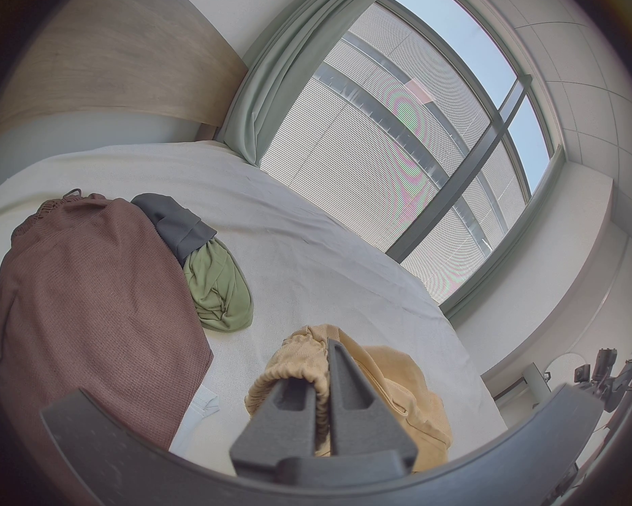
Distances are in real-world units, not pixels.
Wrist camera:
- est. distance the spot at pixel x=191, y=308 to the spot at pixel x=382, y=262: 1.03 meters
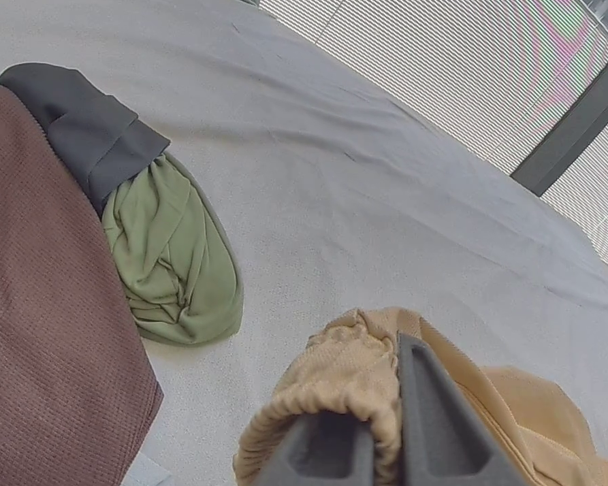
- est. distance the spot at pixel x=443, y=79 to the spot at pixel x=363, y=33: 0.34 meters
